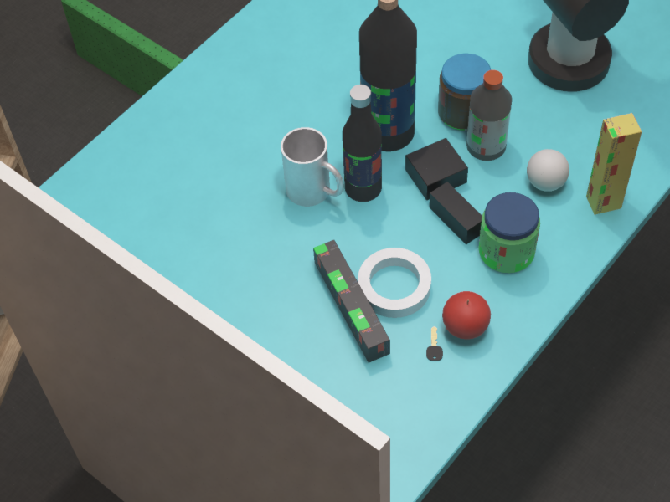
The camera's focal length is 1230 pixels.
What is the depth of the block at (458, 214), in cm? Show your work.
Physical size: about 10.1 cm
Edge pixels: (433, 189), (479, 235)
Size in pixels = sqrt((479 - 433)^2 + (235 - 189)^2) = 65 px
Depth = focal length * physical size / size in pixels = 1230 * 10.1 / 65 = 191.1 cm
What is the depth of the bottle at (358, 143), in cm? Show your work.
Physical size: about 5.8 cm
Edge pixels: (343, 144), (381, 142)
Size in pixels = sqrt((381 - 343)^2 + (144 - 142)^2) = 38 px
Depth = focal length * physical size / size in pixels = 1230 * 5.8 / 38 = 187.7 cm
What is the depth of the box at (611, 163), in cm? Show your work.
Physical size: about 5.6 cm
Edge pixels: (595, 159), (631, 168)
Size in pixels = sqrt((631 - 595)^2 + (168 - 159)^2) = 37 px
Depth = focal length * physical size / size in pixels = 1230 * 5.6 / 37 = 186.2 cm
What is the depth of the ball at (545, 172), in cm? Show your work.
Physical size: about 6.3 cm
Edge pixels: (534, 184), (563, 155)
Size in pixels = sqrt((563 - 534)^2 + (184 - 155)^2) = 41 px
Depth = focal length * physical size / size in pixels = 1230 * 6.3 / 41 = 189.0 cm
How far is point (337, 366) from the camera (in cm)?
180.9
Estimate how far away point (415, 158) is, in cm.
196.5
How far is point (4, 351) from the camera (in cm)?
283.8
